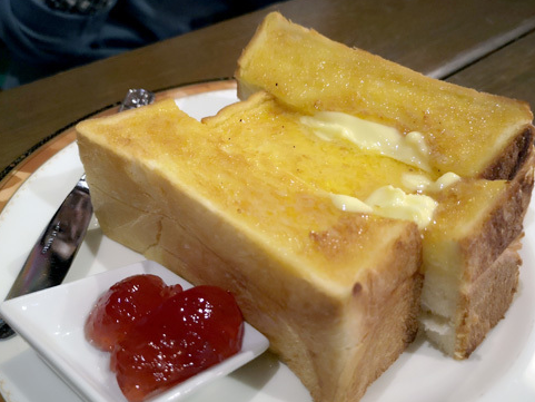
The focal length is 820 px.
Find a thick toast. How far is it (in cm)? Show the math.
Pixel: (310, 218)
Edge pixels: (87, 172), (517, 245)
Size in pixels = √((517 − 87)² + (245 − 172)²) = 436 px
Real size ≈ 13.0 cm
Distance from the camera = focal length × real size / size in pixels = 820 × 13.0 / 436 = 24.4 cm
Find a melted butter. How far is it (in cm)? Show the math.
Pixel: (370, 137)
Edge pixels: (301, 117), (427, 155)
Size in pixels = √((427 − 301)² + (155 − 117)²) = 132 px
Real size ≈ 4.3 cm
Distance from the camera = focal length × real size / size in pixels = 820 × 4.3 / 132 = 26.7 cm
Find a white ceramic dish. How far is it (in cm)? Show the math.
Pixel: (90, 363)
Edge pixels: (1, 312), (230, 372)
Size in pixels = √((230 − 1)² + (372 − 312)²) = 237 px
Real size ≈ 6.4 cm
Distance from the camera = focal length × real size / size in pixels = 820 × 6.4 / 237 = 22.1 cm
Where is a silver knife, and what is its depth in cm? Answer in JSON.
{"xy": [59, 238], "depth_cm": 26.6}
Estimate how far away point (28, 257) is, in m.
0.259
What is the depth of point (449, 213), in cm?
23.8
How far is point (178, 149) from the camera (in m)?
0.253
